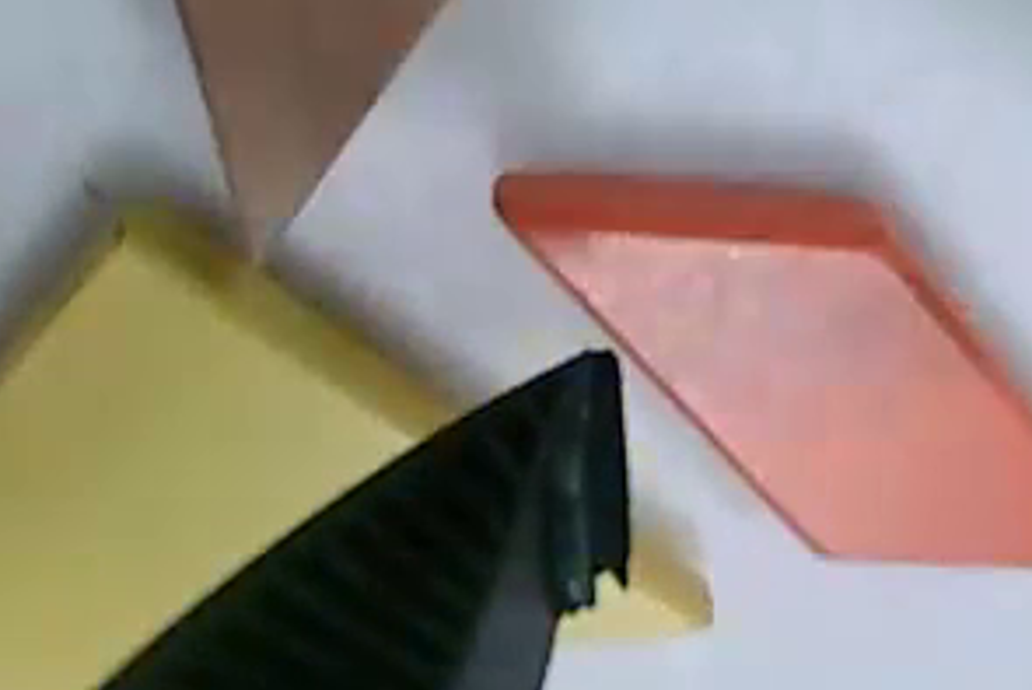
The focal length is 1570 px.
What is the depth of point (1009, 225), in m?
0.16
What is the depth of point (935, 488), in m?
0.17
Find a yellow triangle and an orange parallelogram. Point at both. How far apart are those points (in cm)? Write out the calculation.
Yellow triangle: at (131, 464), depth ≈ 14.9 cm
Orange parallelogram: at (820, 366), depth ≈ 16.1 cm
Difference across the image ≈ 6.6 cm
Depth difference = 16.1 − 14.9 = 1.2 cm
Total distance = √(difference across the image² + depth difference²) = √(6.6² + 1.2²) = 6.7 cm
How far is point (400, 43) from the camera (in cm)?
13.5
